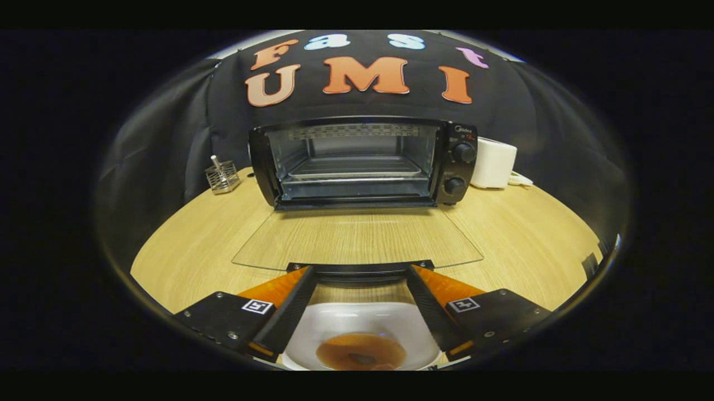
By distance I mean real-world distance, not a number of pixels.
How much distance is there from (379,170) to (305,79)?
2.505 feet

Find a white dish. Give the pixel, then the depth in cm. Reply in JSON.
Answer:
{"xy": [357, 319], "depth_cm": 12.8}

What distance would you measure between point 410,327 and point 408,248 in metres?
0.120

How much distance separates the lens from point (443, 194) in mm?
281

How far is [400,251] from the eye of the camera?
215 mm

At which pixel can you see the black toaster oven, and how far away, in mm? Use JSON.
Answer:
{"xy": [446, 125], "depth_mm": 213}

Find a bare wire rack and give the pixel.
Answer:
(357, 167)

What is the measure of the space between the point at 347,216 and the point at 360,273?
0.485 ft

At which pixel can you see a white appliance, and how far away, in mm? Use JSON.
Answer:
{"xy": [493, 161], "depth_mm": 342}

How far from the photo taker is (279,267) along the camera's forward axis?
19.1cm

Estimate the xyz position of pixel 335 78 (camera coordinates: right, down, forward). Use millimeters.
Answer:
(-124, -668, 628)

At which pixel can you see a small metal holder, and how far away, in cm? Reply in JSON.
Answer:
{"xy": [222, 177], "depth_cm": 41.4}

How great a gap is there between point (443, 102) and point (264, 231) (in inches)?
35.98

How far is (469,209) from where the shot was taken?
30.2cm

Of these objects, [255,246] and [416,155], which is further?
[416,155]

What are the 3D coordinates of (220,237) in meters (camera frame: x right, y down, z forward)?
(-0.250, 0.069, 0.236)

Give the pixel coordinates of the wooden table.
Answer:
[529,239]

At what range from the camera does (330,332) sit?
11.4 cm

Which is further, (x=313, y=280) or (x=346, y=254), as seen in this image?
(x=346, y=254)

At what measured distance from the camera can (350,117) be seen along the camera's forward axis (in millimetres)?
216

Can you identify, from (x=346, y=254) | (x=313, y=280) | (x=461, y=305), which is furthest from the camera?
(x=346, y=254)

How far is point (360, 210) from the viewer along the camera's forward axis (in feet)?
1.008

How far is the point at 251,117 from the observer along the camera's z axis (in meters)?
0.716
